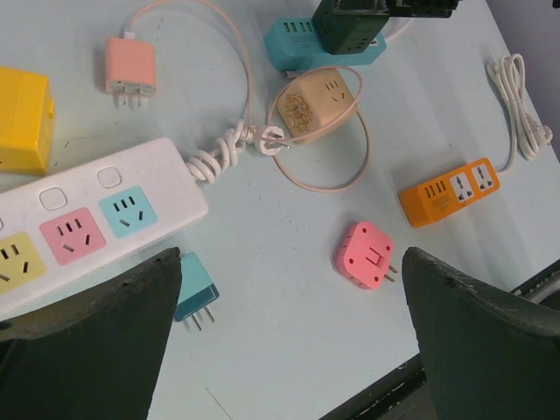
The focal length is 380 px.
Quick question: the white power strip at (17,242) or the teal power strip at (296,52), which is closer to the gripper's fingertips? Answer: the white power strip
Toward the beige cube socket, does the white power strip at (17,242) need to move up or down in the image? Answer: up
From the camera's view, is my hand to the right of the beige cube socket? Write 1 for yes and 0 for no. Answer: 0
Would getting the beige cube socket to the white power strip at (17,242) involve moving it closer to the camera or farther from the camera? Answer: closer
